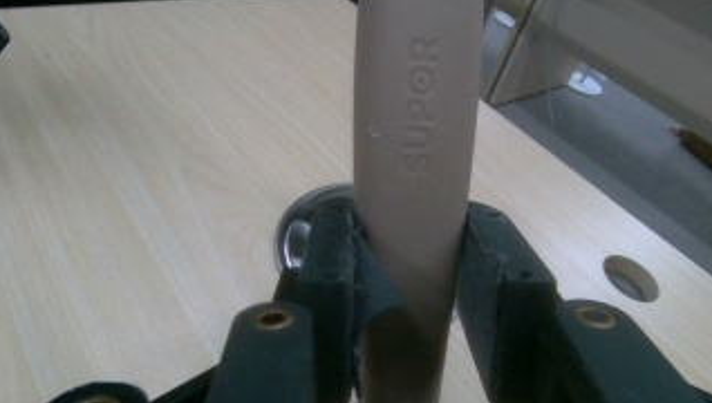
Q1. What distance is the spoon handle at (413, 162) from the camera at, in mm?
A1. About 87 millimeters.

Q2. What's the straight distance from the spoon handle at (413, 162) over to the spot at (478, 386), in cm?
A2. About 25 centimeters, straight-line.

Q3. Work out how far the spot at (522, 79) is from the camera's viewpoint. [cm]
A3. 199 centimeters or so.

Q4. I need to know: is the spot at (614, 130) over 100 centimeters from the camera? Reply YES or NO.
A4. YES

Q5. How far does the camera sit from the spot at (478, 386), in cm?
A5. 30 centimeters.

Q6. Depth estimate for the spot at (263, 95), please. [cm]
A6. Roughly 48 centimeters from the viewpoint.

